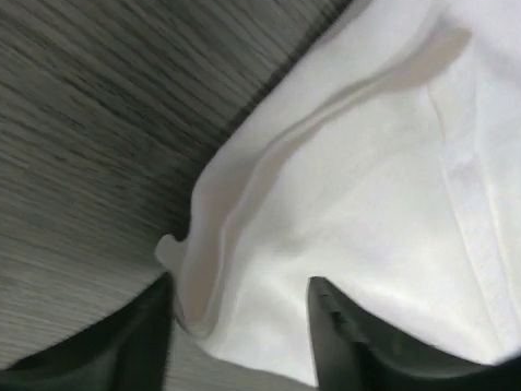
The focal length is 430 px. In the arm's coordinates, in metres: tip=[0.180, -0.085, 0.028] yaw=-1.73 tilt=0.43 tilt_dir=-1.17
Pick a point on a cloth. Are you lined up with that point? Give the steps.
Cloth: pixel (419, 168)
Where the gripper would land: (238, 271)
Error right in the image ≈ 0.076 m
Error up in the image ≈ 0.025 m
Image right, in the arm's axes = (cos(yaw), sin(yaw)) = (cos(-1.73), sin(-1.73)) = (-0.159, -0.987)
Image up, in the arm's axes = (-sin(yaw), cos(yaw)) = (0.987, -0.159)
Move = error right × image right + error up × image up = 0.076 × (-0.159, -0.987) + 0.025 × (0.987, -0.159) = (0.013, -0.079) m
Goal = tip + move = (0.180, -0.085) + (0.013, -0.079) = (0.193, -0.164) m
Distance to move = √(0.013² + (-0.079)²) = 0.080 m
Lined up (within 0.02 m)? 0.080 ≥ 0.02, so no
